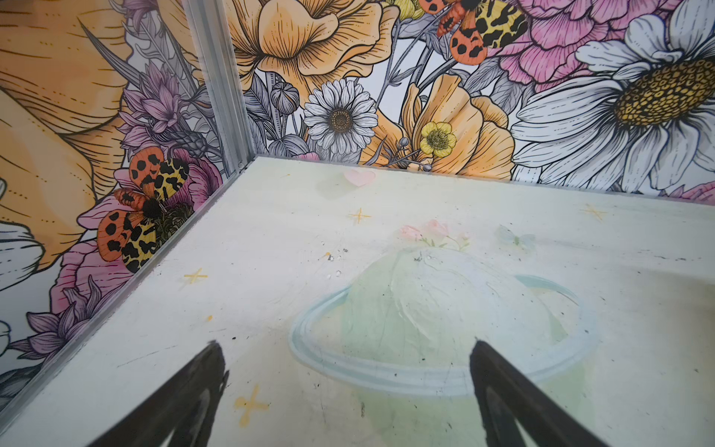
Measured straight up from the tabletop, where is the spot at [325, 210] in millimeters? 0 mm.
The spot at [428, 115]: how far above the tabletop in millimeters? 75 mm.
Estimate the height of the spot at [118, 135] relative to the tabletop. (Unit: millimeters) 96 mm.
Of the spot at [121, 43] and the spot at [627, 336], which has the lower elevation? The spot at [627, 336].
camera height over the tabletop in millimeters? 209 mm.
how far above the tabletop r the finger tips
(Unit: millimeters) 111 mm.
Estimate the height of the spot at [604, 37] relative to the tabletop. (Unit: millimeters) 182 mm.
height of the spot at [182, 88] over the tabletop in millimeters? 114 mm.
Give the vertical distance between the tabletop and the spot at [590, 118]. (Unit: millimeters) 90 mm.
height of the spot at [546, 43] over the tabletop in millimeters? 174 mm.
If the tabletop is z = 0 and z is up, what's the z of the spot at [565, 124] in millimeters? 80 mm.
